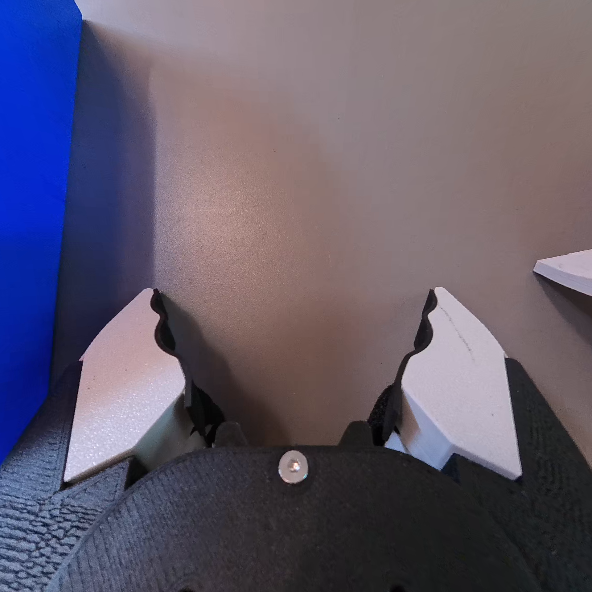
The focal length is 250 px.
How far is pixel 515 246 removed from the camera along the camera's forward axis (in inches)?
5.45

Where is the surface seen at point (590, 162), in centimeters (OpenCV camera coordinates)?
(17.4, -7.9, 14.7)

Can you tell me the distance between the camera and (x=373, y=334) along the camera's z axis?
130mm

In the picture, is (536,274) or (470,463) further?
(536,274)

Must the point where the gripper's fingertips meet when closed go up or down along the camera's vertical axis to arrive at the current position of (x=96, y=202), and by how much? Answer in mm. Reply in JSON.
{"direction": "up", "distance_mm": 44}

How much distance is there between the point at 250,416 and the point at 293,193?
12.2cm

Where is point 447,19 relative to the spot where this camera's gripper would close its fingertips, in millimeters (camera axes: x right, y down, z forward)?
(102, -174, 22)

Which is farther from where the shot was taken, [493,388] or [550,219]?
[550,219]

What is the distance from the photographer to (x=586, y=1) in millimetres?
168

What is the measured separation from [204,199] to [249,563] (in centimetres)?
14.9

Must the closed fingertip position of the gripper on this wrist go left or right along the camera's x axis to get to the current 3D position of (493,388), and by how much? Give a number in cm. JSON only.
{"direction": "right", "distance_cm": 5.5}

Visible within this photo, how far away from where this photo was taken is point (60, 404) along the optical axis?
65mm

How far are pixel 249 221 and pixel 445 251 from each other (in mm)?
111

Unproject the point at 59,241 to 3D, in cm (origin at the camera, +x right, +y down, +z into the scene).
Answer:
(-12.9, -2.9, 13.5)

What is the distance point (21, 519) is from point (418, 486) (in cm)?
7.4

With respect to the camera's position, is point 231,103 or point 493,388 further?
point 231,103

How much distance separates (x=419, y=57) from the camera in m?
0.16

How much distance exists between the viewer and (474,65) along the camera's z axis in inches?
6.26

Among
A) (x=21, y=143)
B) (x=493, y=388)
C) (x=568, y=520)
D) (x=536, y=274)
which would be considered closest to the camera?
(x=568, y=520)

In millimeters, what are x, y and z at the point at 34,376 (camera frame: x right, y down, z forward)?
(-122, 37, 116)

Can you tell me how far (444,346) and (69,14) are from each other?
274mm

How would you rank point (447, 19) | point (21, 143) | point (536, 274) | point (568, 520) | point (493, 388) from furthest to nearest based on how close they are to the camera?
point (447, 19)
point (536, 274)
point (21, 143)
point (493, 388)
point (568, 520)

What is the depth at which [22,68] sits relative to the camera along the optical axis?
0.12m

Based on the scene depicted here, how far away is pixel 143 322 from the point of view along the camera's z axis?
9.3cm

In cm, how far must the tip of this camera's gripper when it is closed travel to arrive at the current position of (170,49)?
17.1

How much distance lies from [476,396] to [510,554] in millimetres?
34

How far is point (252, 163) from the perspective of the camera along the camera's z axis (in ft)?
0.48
